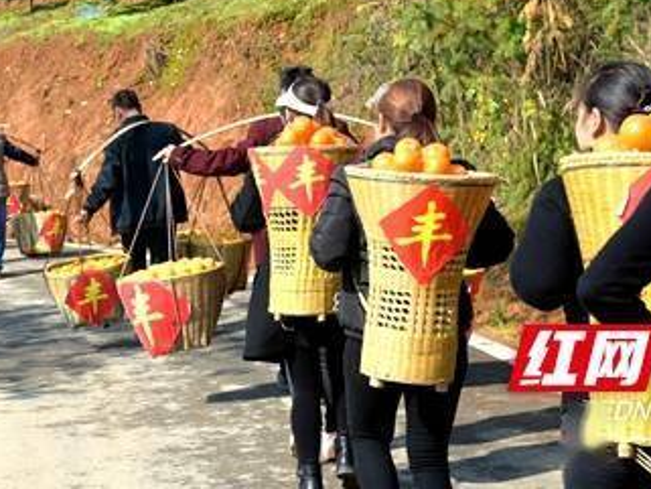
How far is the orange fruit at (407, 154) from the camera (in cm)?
648.0
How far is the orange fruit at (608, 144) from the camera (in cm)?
493.8
